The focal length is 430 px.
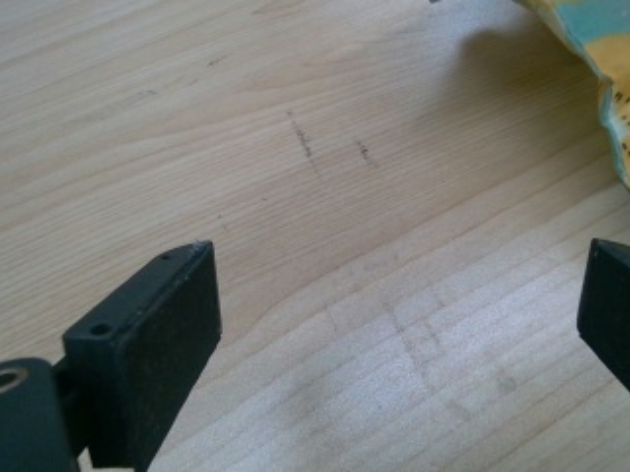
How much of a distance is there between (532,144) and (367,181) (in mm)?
67

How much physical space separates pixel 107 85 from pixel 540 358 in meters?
0.236

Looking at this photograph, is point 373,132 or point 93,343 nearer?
point 93,343

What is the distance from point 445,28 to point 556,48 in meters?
0.052

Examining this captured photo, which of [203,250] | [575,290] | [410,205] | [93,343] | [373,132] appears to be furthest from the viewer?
[373,132]

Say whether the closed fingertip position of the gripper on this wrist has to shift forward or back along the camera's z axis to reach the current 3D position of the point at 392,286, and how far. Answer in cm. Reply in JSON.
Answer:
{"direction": "forward", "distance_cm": 3.3}

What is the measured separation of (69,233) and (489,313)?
6.68 inches

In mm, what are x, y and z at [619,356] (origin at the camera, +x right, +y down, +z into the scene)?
(60, 24, 79)

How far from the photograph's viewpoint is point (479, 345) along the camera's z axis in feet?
0.426

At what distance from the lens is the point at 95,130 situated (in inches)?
8.51

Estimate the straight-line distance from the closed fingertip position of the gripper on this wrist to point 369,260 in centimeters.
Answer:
4.0

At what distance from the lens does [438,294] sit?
141 millimetres

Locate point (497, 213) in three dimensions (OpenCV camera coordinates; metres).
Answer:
(0.066, -0.008, 0.150)

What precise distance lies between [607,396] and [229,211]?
144 millimetres

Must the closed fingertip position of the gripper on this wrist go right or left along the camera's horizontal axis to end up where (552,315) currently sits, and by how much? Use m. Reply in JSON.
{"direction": "right", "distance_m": 0.055}

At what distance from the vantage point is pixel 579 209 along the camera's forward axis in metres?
0.144

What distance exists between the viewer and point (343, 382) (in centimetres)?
13.4

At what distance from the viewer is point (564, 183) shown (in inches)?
5.89

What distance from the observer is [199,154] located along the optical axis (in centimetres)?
19.4

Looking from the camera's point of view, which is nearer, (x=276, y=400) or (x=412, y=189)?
(x=276, y=400)

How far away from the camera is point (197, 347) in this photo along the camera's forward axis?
89mm

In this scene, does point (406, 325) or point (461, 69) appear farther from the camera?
point (461, 69)

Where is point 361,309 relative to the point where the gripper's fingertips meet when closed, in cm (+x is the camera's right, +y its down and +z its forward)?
(-0.4, 1.7, 3.2)

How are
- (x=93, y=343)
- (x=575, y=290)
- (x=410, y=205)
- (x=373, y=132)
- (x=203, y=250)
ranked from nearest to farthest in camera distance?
(x=93, y=343) → (x=203, y=250) → (x=575, y=290) → (x=410, y=205) → (x=373, y=132)

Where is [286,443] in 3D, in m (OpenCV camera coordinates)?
(-0.008, 0.062, 0.129)

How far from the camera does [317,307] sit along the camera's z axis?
14.8 cm

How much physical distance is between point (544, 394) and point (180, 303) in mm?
105
